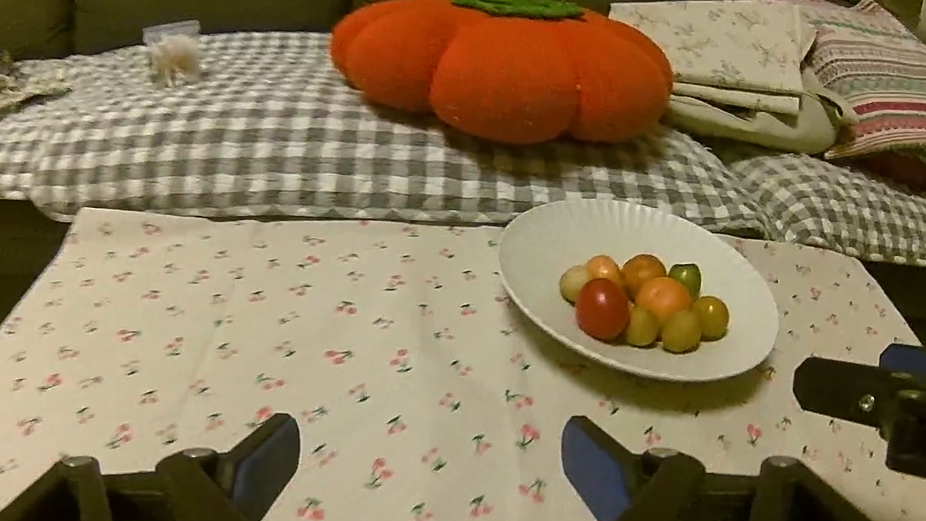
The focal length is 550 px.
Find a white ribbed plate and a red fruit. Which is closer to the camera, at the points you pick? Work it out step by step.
White ribbed plate: at (556, 236), depth ≈ 42.9 cm
Red fruit: at (601, 309), depth ≈ 33.5 cm
Compare the depths: 33.5 < 42.9
Closer to the camera: red fruit
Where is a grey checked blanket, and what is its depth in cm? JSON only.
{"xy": [271, 136], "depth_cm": 47.4}
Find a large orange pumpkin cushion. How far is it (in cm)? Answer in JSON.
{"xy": [506, 68], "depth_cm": 43.4}
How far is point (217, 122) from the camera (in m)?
0.476
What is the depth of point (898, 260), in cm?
49.6
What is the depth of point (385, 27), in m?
0.471
